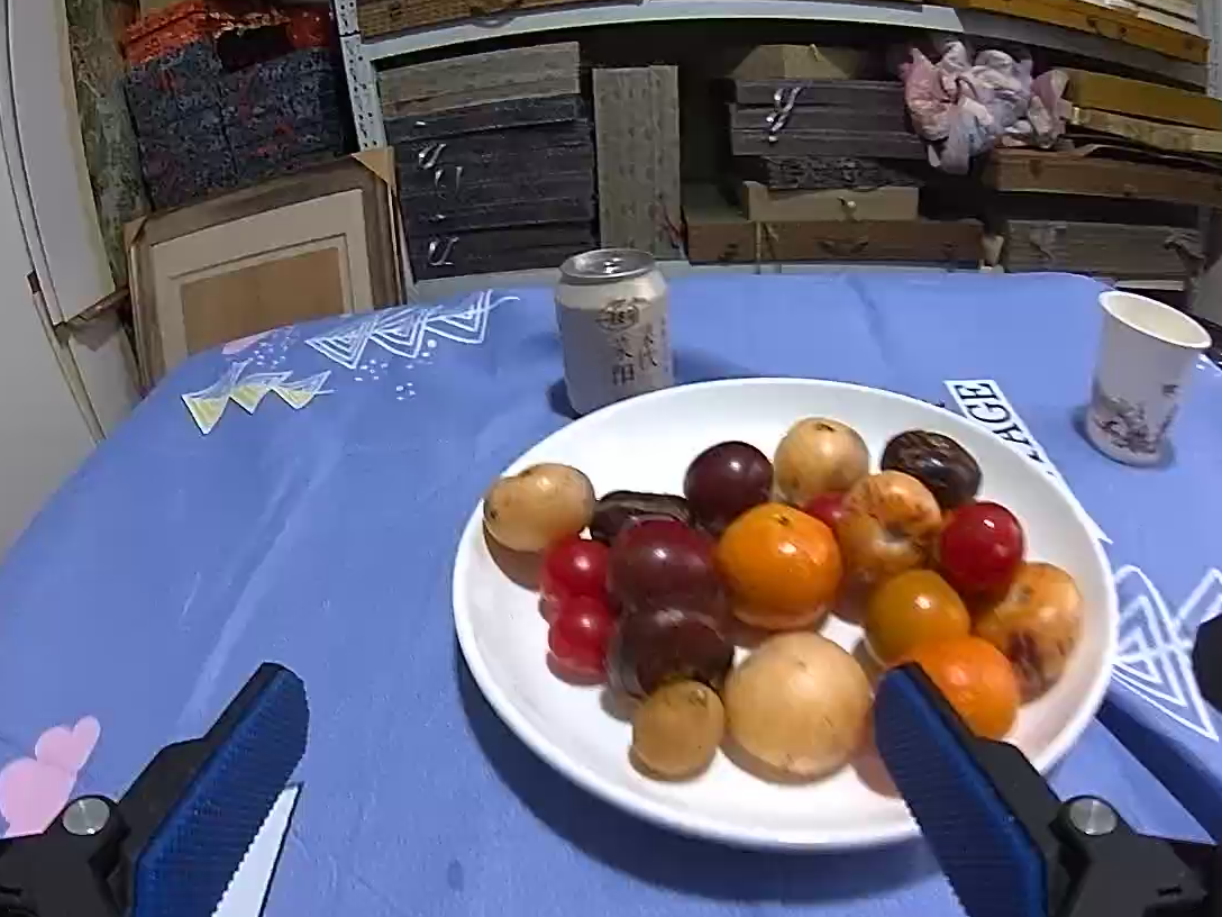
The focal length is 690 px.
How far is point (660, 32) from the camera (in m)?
1.12
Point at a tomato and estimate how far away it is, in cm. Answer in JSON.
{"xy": [982, 536], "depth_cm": 20.0}
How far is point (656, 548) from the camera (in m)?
0.23
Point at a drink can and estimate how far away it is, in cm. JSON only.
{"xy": [613, 293], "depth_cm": 35.8}
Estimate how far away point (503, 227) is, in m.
1.30
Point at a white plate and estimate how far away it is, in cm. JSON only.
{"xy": [645, 441], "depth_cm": 33.8}
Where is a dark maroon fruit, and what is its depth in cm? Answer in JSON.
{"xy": [732, 475], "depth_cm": 27.4}
